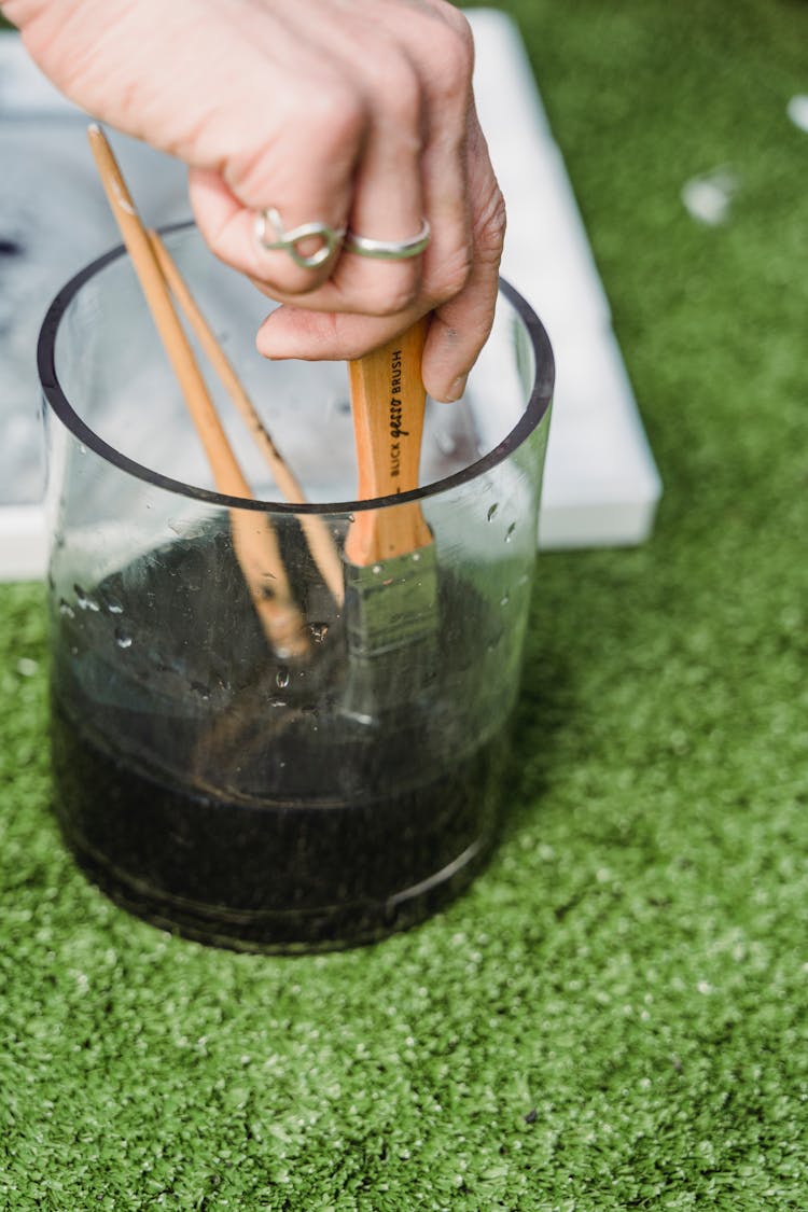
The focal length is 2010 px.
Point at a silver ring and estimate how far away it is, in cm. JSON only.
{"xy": [389, 245], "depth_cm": 48.6}
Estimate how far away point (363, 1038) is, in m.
0.65
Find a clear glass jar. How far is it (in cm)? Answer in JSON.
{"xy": [247, 710], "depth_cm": 59.8}
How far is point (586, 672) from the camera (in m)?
0.78
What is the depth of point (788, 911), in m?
0.70
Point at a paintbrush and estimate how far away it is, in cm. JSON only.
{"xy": [207, 425], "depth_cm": 59.6}
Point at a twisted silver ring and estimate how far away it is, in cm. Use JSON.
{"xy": [295, 236], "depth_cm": 47.5}
